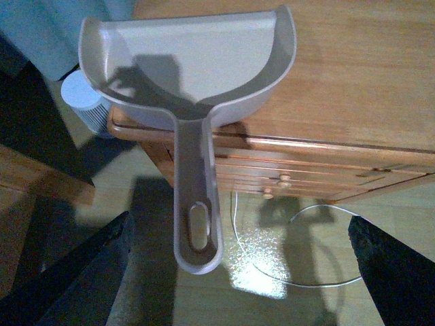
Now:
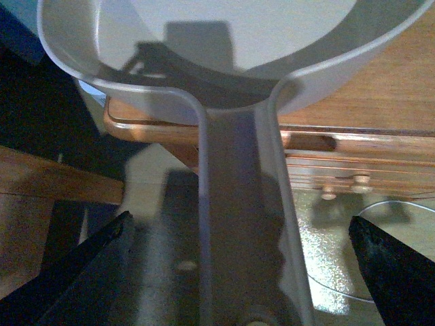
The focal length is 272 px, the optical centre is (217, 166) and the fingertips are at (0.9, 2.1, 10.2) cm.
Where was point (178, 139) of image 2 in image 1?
[156, 139]
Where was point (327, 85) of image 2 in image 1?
[239, 111]
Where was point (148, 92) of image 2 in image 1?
[145, 108]
